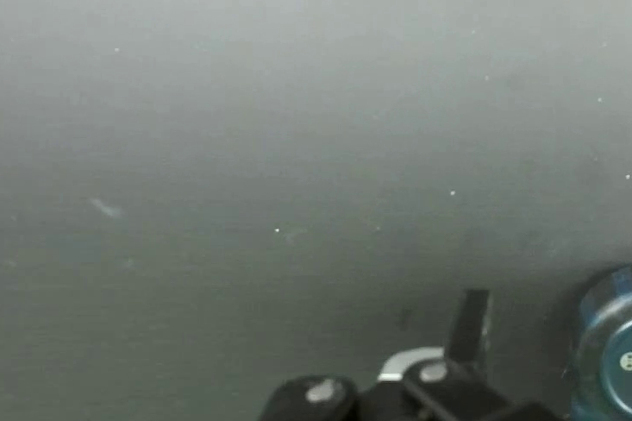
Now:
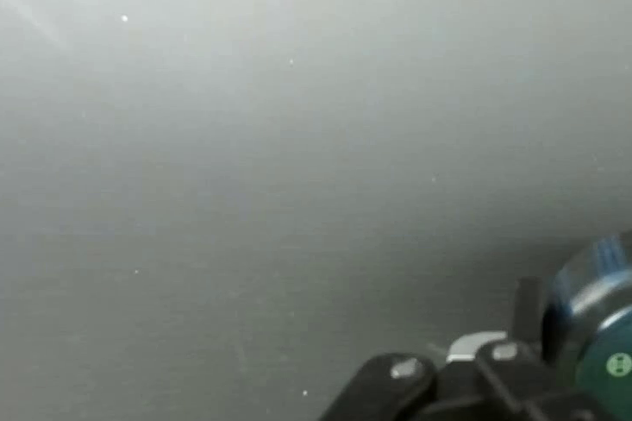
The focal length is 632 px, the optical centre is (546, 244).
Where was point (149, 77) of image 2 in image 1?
out of view
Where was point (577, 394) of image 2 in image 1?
on the gripper
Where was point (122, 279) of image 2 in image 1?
out of view
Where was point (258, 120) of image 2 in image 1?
out of view
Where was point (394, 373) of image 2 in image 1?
on the gripper
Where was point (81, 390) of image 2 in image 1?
out of view
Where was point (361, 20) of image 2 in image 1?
out of view
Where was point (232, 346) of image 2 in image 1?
out of view
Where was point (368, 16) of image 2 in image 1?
out of view
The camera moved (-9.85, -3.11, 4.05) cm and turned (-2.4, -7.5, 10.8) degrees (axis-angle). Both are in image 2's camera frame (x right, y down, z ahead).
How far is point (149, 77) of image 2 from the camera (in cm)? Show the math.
Same point in image 1: out of view, so can't triangulate
Estimated depth ≈ 19.4 cm
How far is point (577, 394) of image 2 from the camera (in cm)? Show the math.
Same point in image 1: it moves with the camera, so can't triangulate
Estimated depth ≈ 10.2 cm
